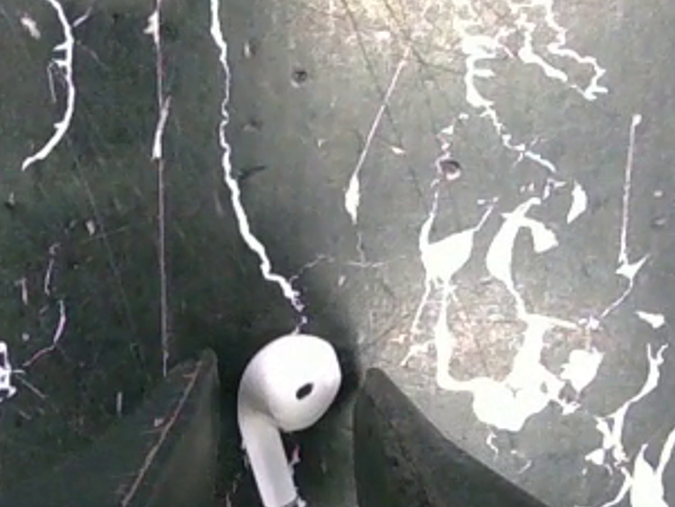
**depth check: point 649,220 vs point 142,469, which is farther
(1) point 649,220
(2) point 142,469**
1

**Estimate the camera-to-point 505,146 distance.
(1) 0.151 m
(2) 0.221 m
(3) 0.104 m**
1

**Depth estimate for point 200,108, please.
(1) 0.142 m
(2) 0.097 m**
1

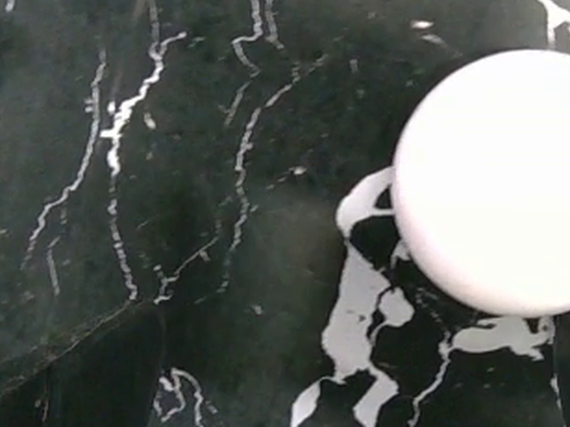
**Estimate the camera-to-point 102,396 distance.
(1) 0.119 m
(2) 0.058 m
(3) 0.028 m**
1

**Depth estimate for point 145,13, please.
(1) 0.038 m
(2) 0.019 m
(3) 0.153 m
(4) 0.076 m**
3

